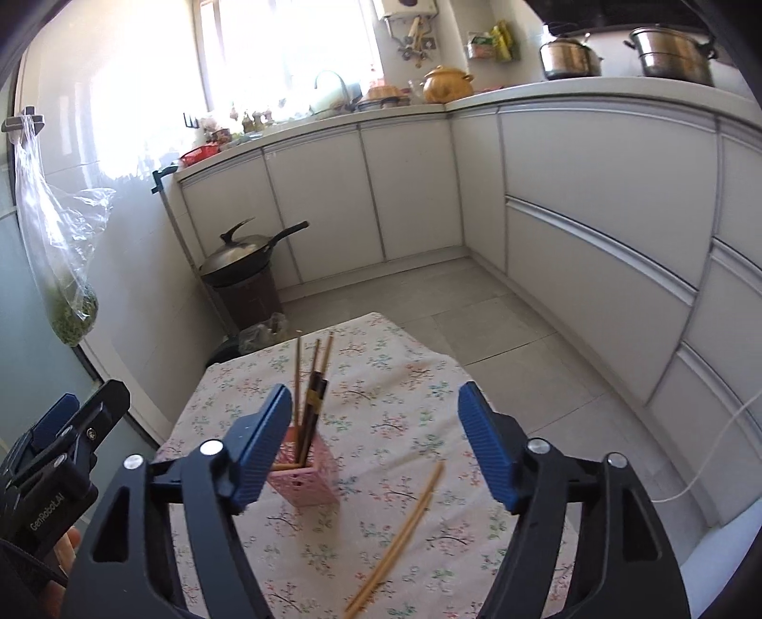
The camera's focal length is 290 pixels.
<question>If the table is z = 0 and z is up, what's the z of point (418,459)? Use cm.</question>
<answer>0.0</answer>
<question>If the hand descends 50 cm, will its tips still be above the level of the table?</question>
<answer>no</answer>
